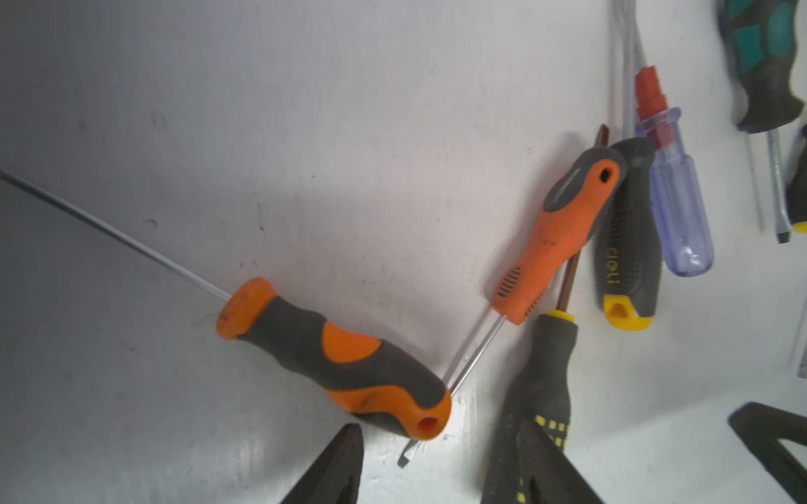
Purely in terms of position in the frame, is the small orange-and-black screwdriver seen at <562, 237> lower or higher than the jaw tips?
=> higher
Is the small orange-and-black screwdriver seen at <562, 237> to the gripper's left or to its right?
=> right
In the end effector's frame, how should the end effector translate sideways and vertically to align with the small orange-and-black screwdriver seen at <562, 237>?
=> right 6.0cm, then up 4.3cm
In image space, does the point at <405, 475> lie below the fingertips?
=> yes
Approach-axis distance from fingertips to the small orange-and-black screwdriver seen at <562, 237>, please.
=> about 5.4cm
